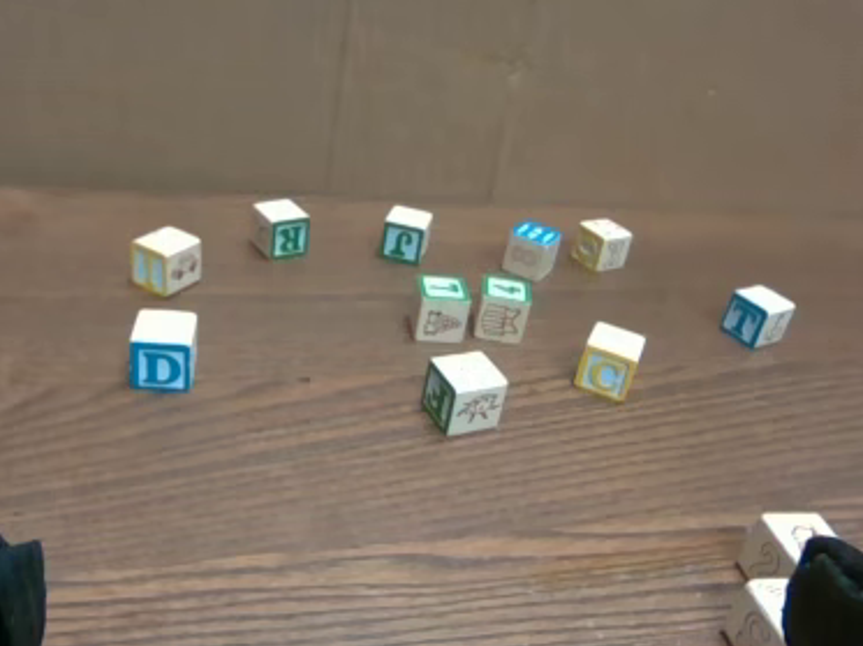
[request] If the block at pixel (463, 399) and the cube at pixel (757, 318) were accidentally swapped, on which side of the cube at pixel (757, 318) would the block at pixel (463, 399) then be, left or right?
[reply] right
[request] If a cursor moved straight across the picture from left to right, would it pass the block at pixel (463, 399) before the cube at pixel (757, 318)?
[reply] yes
